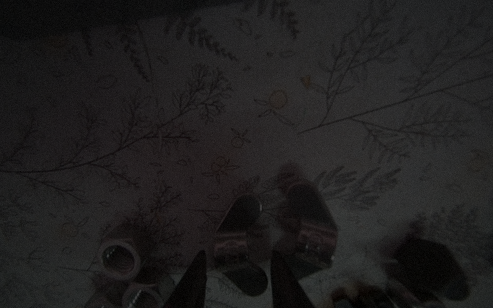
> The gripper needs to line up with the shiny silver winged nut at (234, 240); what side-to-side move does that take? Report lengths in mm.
It comes to 2mm to the left.
